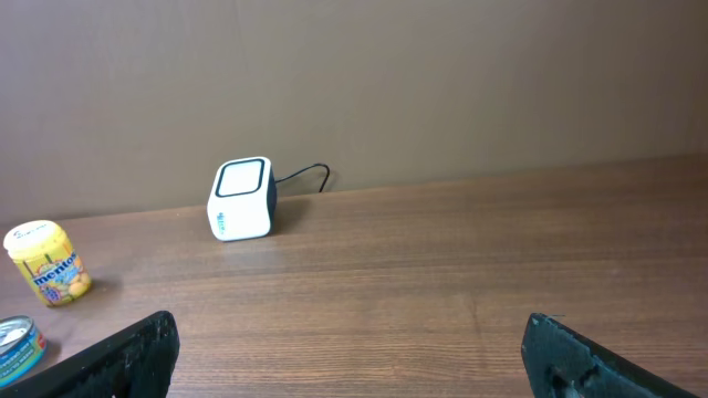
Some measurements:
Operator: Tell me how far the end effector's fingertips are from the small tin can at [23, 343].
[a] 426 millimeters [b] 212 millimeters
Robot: [a] 426 millimeters
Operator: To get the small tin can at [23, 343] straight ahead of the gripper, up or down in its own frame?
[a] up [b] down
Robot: [b] down
